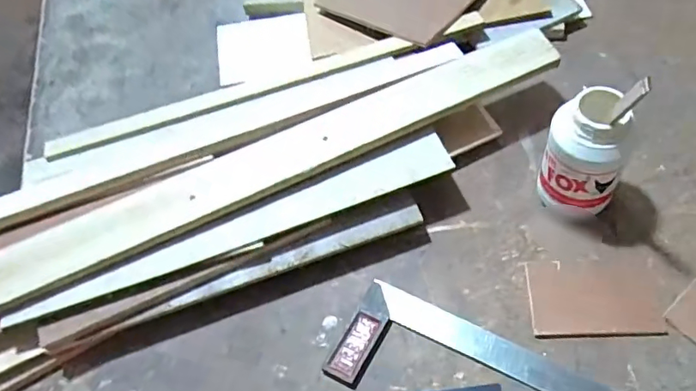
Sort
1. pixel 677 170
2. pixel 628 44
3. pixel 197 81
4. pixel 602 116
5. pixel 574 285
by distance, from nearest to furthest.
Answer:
1. pixel 602 116
2. pixel 574 285
3. pixel 677 170
4. pixel 628 44
5. pixel 197 81

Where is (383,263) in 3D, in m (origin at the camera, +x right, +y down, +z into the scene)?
(0.047, 0.087, 0.650)

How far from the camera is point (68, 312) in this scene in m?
0.620

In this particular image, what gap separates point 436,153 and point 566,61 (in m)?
0.314

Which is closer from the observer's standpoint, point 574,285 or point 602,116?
point 602,116

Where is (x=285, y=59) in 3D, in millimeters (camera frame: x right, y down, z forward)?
(-89, -207, 838)

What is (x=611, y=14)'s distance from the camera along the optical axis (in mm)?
812

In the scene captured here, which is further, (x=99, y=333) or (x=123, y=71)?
(x=123, y=71)

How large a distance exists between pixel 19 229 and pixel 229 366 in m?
0.293

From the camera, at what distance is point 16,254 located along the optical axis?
2.088 ft

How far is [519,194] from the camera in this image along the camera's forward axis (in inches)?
26.32

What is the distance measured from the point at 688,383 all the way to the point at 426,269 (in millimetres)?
320

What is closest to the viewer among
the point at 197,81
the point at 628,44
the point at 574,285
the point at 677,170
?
the point at 574,285

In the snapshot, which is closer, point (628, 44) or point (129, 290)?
point (129, 290)

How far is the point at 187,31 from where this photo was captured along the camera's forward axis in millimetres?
977

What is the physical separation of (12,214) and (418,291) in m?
0.489

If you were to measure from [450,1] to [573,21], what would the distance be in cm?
20.6

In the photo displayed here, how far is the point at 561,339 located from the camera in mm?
544

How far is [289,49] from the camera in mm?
852

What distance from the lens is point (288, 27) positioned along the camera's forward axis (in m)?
0.888

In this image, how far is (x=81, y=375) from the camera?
63.9cm

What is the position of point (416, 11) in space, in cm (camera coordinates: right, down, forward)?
(11.0, -28.1, 80.7)

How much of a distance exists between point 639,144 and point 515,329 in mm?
329
